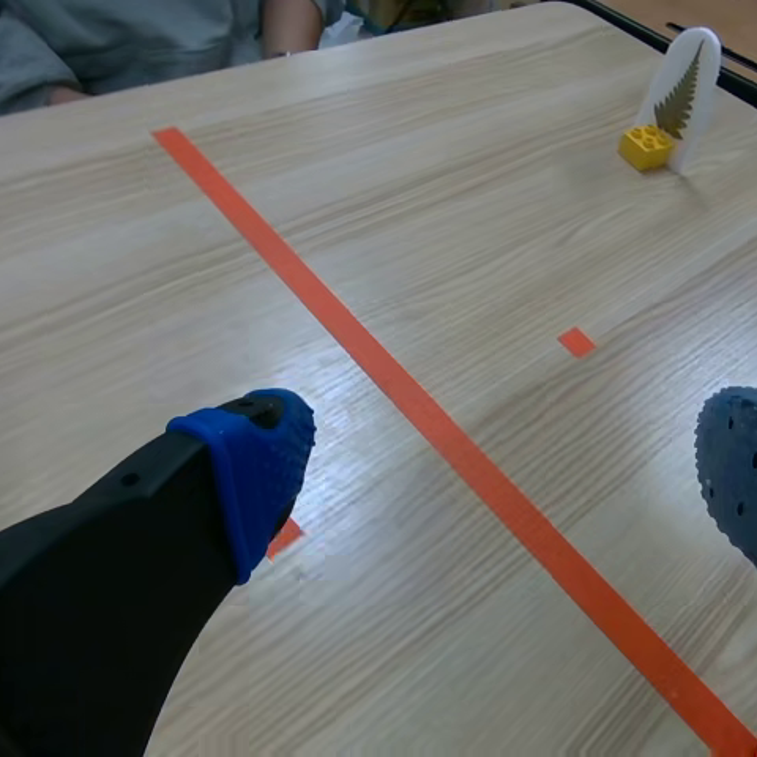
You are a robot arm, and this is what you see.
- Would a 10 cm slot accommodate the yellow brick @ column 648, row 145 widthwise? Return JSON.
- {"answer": true}
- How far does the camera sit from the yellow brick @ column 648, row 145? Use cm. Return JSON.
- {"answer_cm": 52.0}
